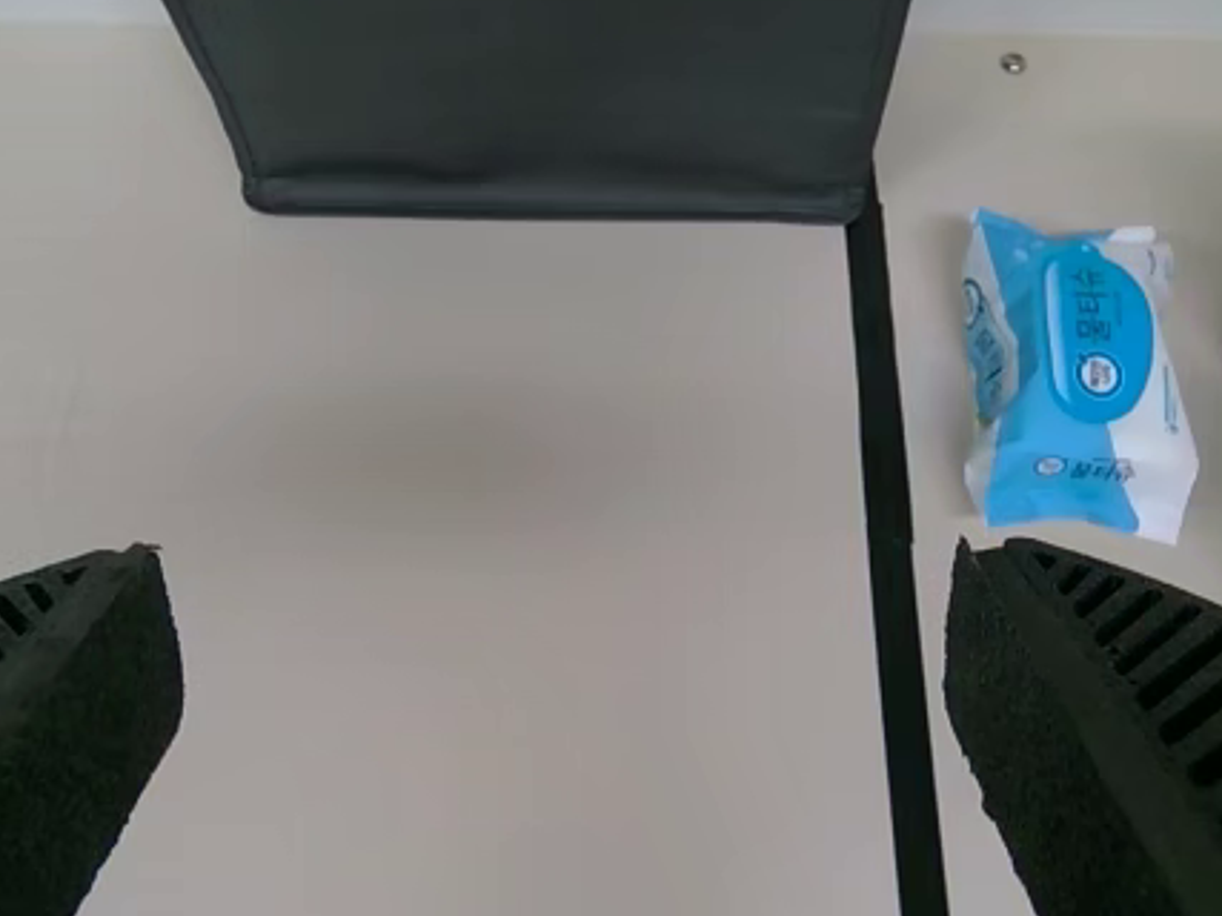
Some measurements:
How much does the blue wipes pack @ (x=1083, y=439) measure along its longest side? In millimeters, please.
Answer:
120 mm
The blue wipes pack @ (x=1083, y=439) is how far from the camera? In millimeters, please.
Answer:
439 mm
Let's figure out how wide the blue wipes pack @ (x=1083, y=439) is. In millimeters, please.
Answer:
82 mm
